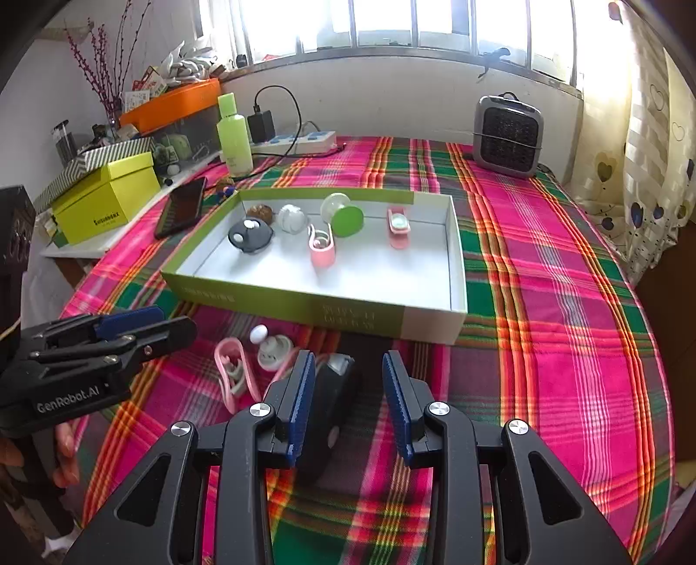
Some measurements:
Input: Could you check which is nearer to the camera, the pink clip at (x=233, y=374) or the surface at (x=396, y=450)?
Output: The surface at (x=396, y=450)
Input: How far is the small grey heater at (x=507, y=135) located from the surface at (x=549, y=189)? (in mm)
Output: ~120 mm
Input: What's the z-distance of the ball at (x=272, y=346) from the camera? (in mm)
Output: ~160 mm
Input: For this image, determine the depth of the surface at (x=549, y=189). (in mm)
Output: ~335 mm
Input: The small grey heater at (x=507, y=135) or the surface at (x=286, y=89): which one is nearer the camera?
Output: The small grey heater at (x=507, y=135)
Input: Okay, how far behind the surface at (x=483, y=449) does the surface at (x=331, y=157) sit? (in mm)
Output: ~367 mm
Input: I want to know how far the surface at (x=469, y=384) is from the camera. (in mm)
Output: ~149 mm
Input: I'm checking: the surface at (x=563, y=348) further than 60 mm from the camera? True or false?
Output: True
